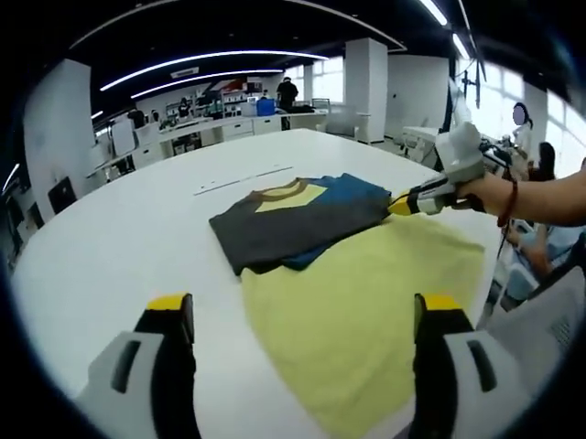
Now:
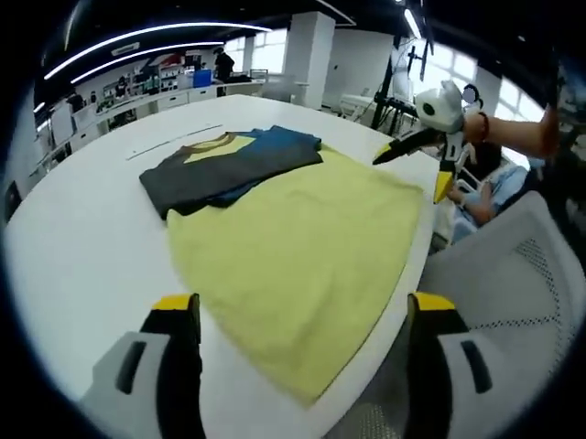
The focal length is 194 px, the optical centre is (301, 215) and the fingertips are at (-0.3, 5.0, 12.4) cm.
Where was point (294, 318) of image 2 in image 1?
[352, 379]
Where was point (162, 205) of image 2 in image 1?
[236, 260]
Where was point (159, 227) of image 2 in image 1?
[232, 281]
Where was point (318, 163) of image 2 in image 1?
[389, 222]
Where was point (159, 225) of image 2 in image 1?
[232, 279]
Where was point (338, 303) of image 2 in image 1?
[392, 368]
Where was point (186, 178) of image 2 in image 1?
[259, 232]
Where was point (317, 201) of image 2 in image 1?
[387, 268]
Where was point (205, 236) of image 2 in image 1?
[280, 300]
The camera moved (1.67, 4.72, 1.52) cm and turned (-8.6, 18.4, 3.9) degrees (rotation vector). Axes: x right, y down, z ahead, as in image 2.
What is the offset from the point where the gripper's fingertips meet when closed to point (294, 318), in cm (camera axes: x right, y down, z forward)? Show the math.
In image 1: (352, 379)
Lens distortion: too large to triangulate
Depth ~ 14.1 cm
Right of the camera ~ -0.6 cm
Down from the camera ~ 8.4 cm
From the fingertips = (right, down, depth) - fingertips = (-0.6, 8.4, 14.1) - (-0.3, 5.0, 12.4) = (-0.3, 3.4, 1.7) cm
Between the fingers? no
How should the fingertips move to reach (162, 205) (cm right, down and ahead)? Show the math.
In image 1: (236, 260)
Lens distortion: too large to triangulate
Depth ~ 20.1 cm
Right of the camera ~ -17.9 cm
Down from the camera ~ -1.3 cm
From the fingertips = (right, down, depth) - fingertips = (-17.9, -1.3, 20.1) - (-0.3, 5.0, 12.4) = (-17.6, -6.3, 7.7) cm
Between the fingers? no
